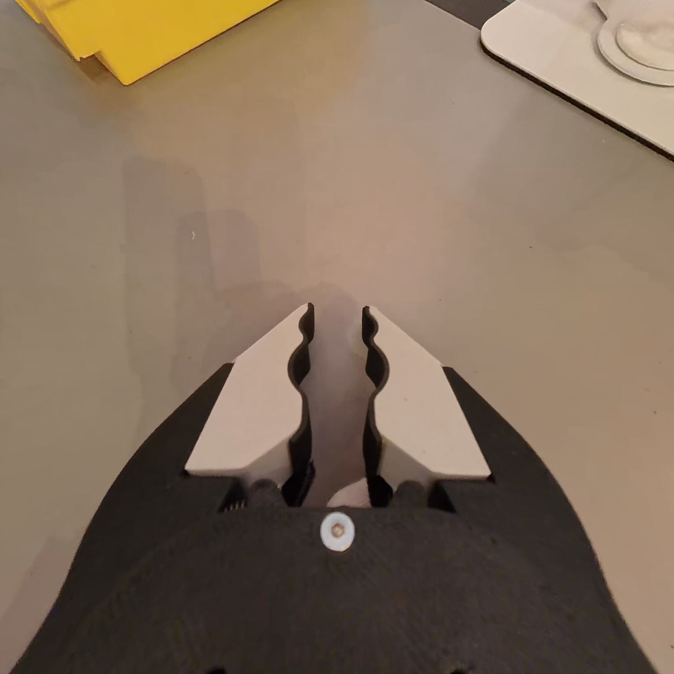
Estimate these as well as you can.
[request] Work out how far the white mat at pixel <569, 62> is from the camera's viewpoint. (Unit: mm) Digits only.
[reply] 218
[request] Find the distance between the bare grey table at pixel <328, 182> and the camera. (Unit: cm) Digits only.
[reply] 19.3
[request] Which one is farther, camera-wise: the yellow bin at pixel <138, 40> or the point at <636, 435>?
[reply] yellow bin at pixel <138, 40>
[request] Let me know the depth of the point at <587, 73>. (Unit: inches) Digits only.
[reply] 8.4
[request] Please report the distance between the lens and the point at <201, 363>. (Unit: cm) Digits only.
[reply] 15.7
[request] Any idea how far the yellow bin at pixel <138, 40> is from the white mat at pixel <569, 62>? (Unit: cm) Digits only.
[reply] 32.1
